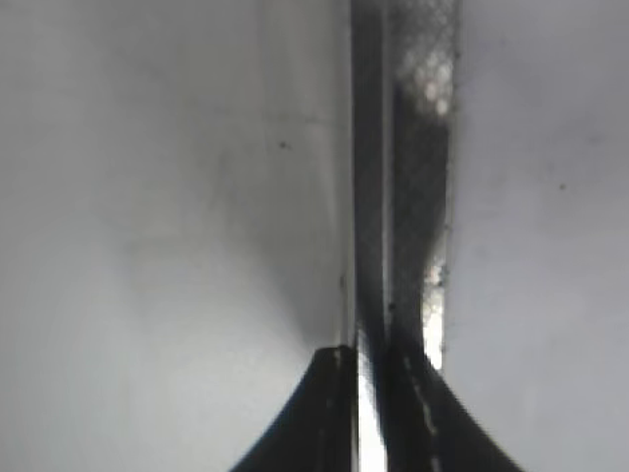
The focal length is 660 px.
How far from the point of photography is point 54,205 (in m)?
0.11

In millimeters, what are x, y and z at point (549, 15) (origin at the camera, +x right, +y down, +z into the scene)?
(35, -33, 97)

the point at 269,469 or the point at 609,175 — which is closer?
the point at 269,469

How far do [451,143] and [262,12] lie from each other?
3.6 centimetres

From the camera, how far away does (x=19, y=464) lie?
0.455 ft

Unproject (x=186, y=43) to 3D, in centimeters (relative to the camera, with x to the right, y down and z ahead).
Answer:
(-1.9, -2.9, 10.1)

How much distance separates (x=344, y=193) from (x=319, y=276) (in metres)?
0.02

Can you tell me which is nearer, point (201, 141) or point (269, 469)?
point (269, 469)

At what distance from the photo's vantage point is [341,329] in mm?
125

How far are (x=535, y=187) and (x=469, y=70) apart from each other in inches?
0.92

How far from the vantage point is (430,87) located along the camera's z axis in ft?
0.33

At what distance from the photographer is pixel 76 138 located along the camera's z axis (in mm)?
108

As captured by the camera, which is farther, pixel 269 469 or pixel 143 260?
pixel 143 260

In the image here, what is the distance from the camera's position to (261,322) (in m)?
0.12

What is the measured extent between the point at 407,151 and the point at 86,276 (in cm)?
6.1

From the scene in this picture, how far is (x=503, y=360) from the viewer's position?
124 millimetres

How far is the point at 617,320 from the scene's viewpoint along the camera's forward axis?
12.0cm

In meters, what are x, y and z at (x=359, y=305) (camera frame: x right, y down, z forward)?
(0.008, 0.013, 0.120)

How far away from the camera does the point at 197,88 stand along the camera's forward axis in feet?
0.34

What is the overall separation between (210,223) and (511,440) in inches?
2.93

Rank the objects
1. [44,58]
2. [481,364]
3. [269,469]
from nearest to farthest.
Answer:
1. [269,469]
2. [44,58]
3. [481,364]

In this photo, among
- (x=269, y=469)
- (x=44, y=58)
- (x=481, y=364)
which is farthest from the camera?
(x=481, y=364)
